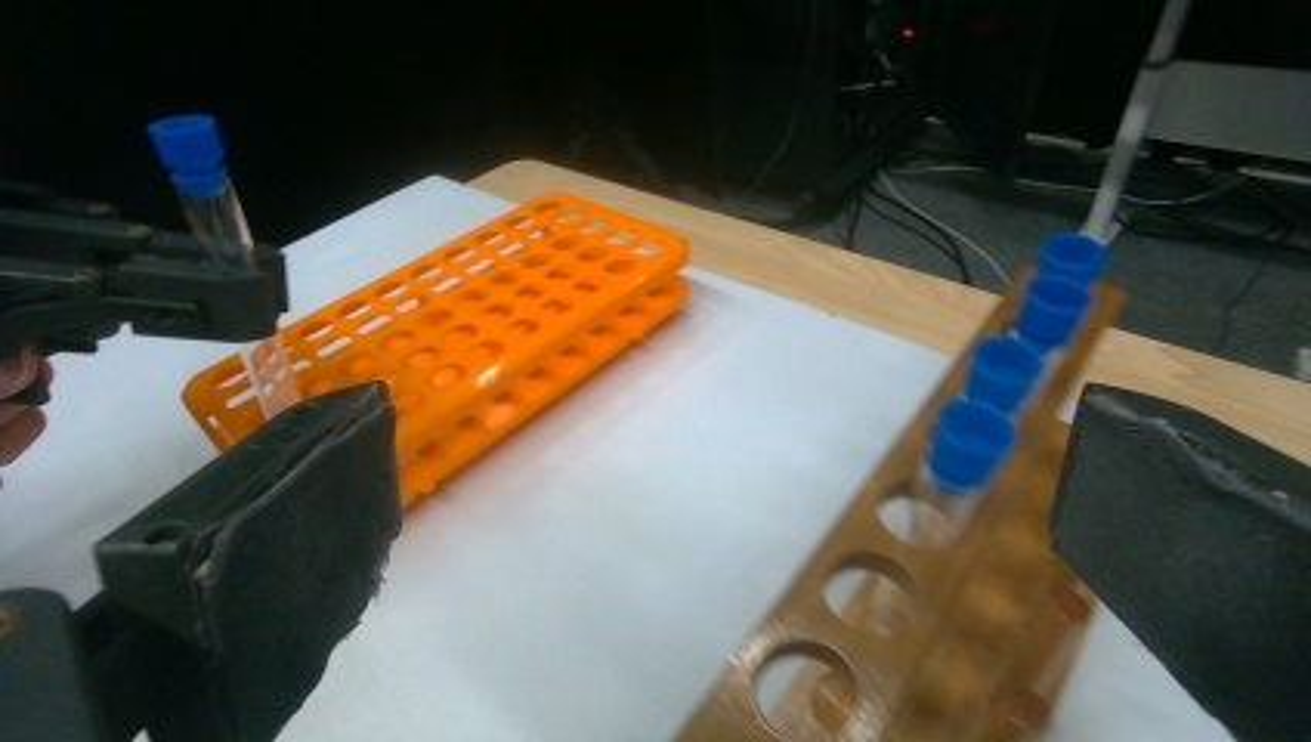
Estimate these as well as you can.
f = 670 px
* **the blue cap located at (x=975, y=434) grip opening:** 1.5 centimeters
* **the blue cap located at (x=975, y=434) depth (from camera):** 15.4 centimeters
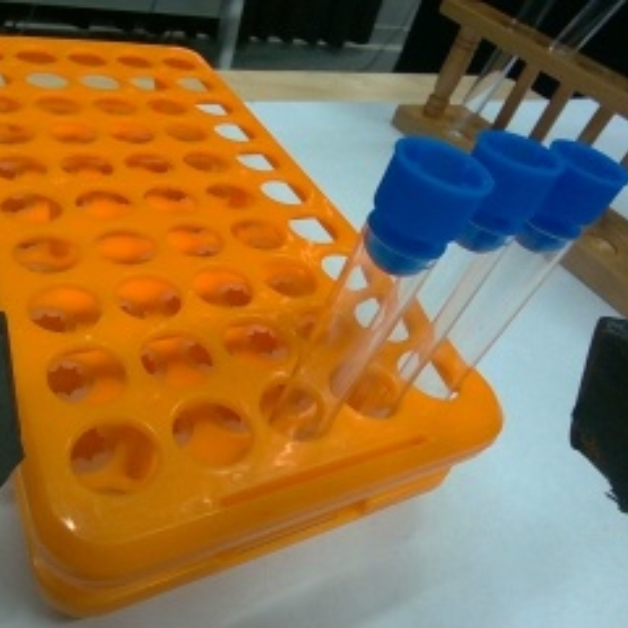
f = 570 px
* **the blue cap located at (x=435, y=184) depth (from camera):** 8.5 centimeters
